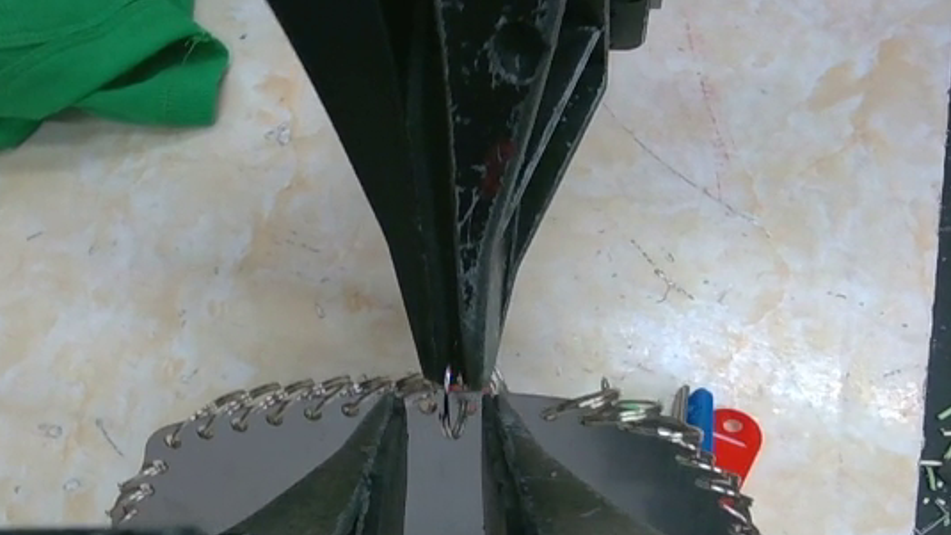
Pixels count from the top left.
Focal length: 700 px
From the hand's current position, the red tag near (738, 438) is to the right.
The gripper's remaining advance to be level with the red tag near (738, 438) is 1.6 inches.
